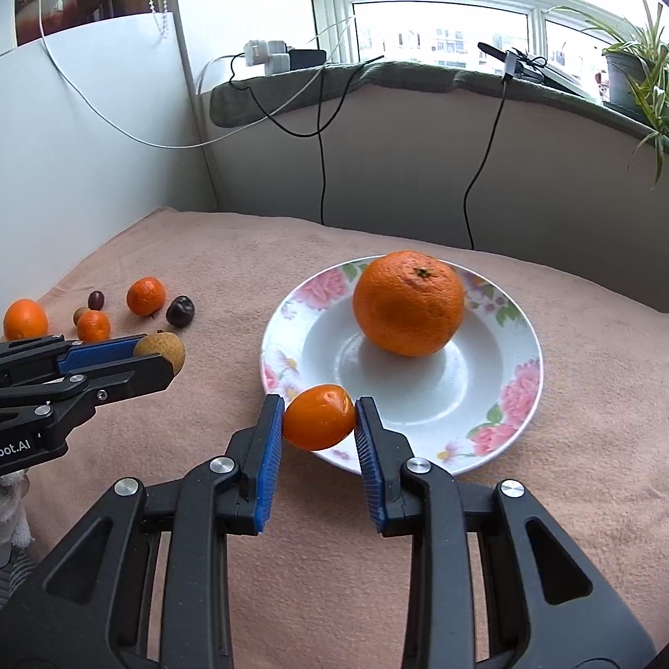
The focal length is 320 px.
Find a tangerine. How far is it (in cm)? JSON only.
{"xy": [409, 296], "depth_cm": 17.3}
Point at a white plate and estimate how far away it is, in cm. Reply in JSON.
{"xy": [463, 403], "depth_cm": 17.3}
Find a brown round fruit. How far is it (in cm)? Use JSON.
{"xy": [165, 345], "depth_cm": 14.7}
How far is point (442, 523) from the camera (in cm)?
5.5
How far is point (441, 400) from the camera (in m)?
0.181
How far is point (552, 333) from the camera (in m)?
0.205
